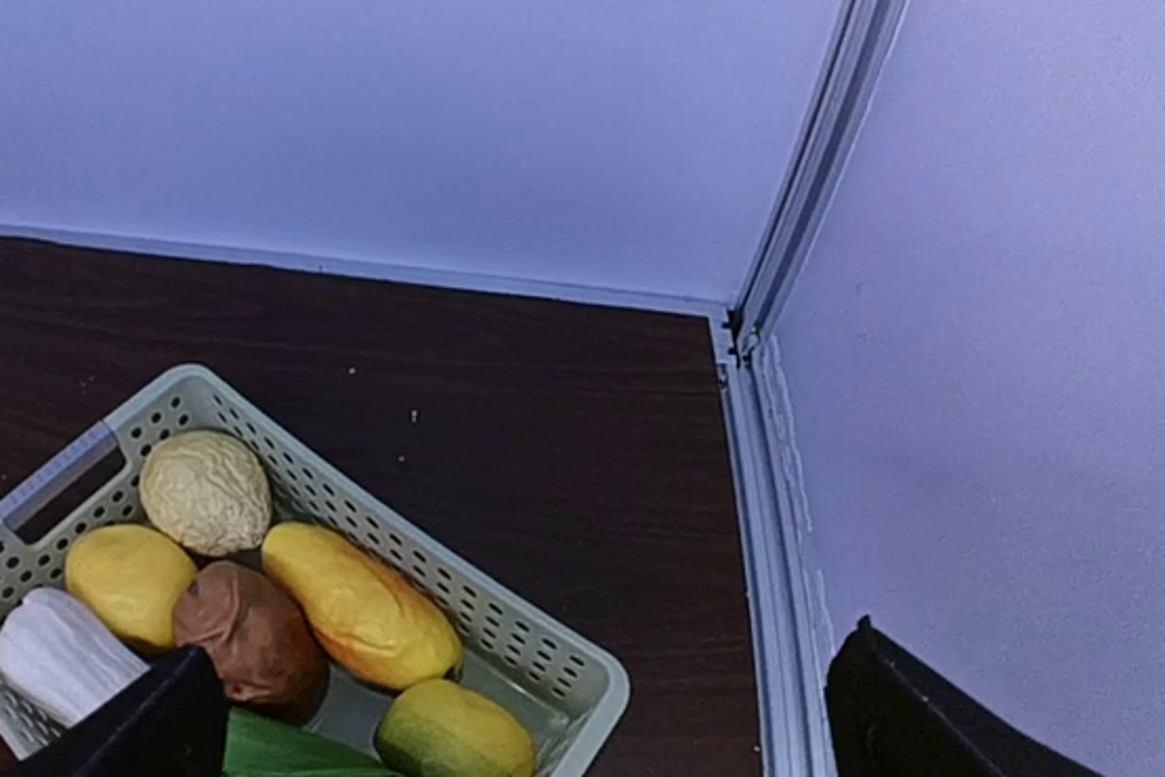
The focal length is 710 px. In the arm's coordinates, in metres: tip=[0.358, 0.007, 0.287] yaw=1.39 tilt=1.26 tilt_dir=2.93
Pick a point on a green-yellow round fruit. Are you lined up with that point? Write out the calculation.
Green-yellow round fruit: at (441, 731)
Where the gripper would land if lowered vertically: below the picture
Gap right in the picture ≈ -0.016 m
Gap up in the picture ≈ 0.043 m
Picture right, in the arm's axes = (cos(yaw), sin(yaw)) = (cos(1.39), sin(1.39)) = (0.180, 0.984)
Picture up, in the arm's axes = (-sin(yaw), cos(yaw)) = (-0.984, 0.180)
Move = gap right × picture right + gap up × picture up = -0.016 × (0.180, 0.984) + 0.043 × (-0.984, 0.180) = (-0.045, -0.008) m
Target = tip + move = (0.358, 0.007) + (-0.045, -0.008) = (0.313, -0.001) m
Length of the move = √((-0.045)² + (-0.008)²) = 0.046 m
Lined up (within 0.02 m)? 0.046 ≥ 0.02, so no
